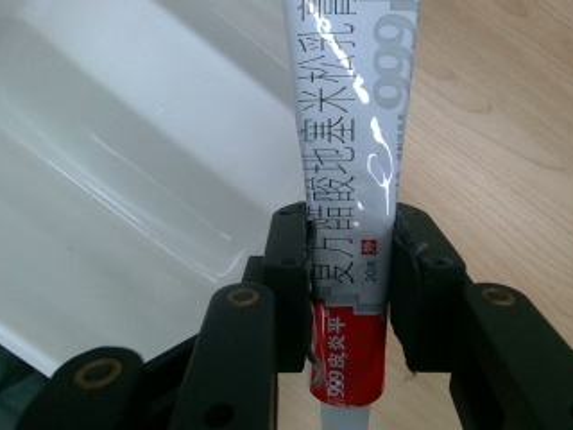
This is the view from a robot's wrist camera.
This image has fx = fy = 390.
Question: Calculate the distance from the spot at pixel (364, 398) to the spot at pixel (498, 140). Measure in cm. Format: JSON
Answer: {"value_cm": 21}

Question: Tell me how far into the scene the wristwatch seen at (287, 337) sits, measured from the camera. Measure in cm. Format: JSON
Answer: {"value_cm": null}

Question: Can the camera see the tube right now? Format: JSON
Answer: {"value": true}

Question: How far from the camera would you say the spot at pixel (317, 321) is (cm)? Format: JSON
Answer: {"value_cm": 10}

